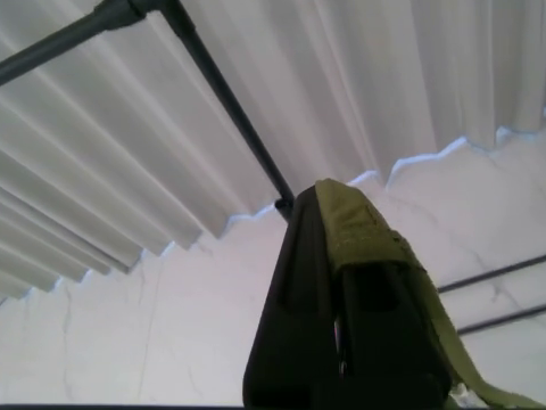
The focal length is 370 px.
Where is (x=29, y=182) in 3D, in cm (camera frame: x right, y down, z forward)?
(-93.5, -8.5, 145.5)

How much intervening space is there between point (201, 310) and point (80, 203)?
2.167ft

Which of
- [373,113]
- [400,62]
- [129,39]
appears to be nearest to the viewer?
[129,39]

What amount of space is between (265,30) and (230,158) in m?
0.523

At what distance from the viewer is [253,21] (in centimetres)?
105.6

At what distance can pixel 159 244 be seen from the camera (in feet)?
5.939

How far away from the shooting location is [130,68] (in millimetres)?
1115

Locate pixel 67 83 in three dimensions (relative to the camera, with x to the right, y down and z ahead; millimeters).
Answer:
(-625, -371, 1150)

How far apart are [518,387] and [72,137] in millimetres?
1562

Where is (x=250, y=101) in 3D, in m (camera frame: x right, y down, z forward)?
(-0.072, -0.353, 1.265)

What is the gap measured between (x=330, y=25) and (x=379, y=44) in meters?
0.192

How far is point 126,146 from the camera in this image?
1343 mm

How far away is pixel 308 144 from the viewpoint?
1438 millimetres

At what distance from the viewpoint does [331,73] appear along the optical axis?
1.193 metres

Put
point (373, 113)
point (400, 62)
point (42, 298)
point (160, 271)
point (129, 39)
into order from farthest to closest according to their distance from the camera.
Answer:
1. point (42, 298)
2. point (160, 271)
3. point (373, 113)
4. point (400, 62)
5. point (129, 39)

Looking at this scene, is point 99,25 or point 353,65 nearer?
point 99,25

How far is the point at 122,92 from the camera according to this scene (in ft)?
3.964

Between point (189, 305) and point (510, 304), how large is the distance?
1195mm

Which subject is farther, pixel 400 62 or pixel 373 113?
pixel 373 113

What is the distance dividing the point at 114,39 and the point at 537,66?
4.276 ft

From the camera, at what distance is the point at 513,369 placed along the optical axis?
977 mm

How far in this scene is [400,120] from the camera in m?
1.377

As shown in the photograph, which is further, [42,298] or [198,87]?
[42,298]
